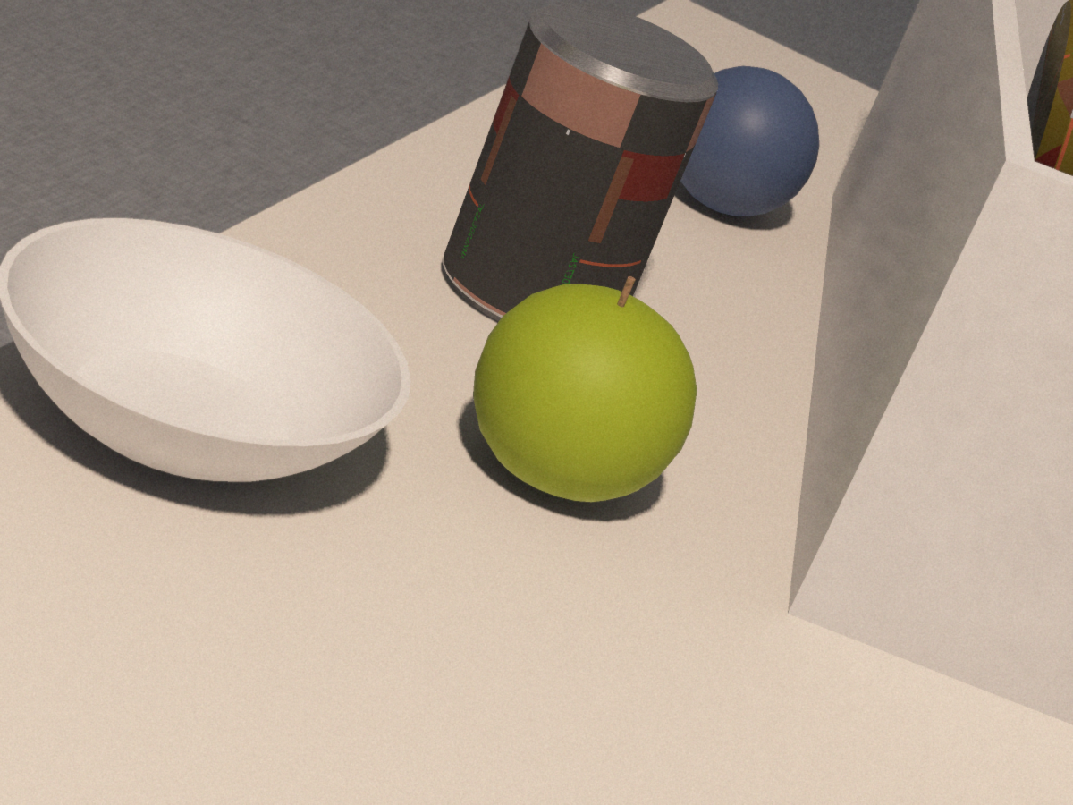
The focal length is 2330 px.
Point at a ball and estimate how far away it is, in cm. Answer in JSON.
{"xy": [753, 144], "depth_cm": 101.1}
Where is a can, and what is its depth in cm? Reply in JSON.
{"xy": [578, 156], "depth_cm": 84.2}
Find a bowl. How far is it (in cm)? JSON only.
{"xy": [198, 348], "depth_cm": 77.0}
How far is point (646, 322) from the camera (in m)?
0.758
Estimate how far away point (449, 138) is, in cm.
101.9
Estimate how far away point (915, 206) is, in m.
0.838
